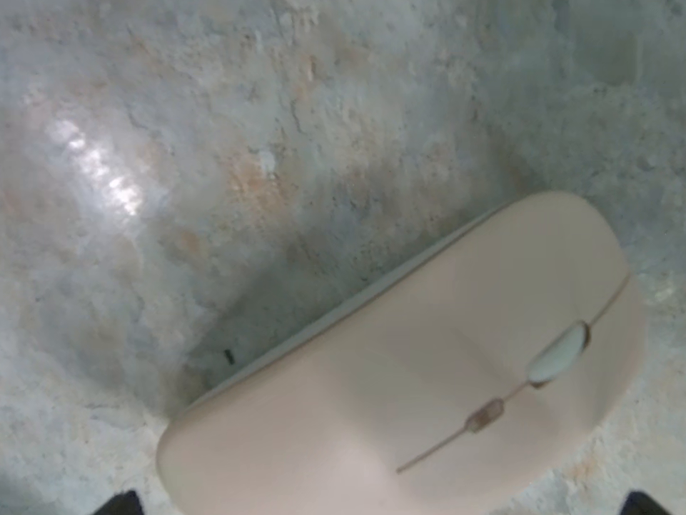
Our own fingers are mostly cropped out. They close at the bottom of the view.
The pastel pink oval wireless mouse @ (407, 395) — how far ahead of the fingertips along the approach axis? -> 9 mm
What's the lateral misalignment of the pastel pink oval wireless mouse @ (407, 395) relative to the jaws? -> right by 6 mm
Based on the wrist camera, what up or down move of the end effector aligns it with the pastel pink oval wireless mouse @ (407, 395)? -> up by 19 mm
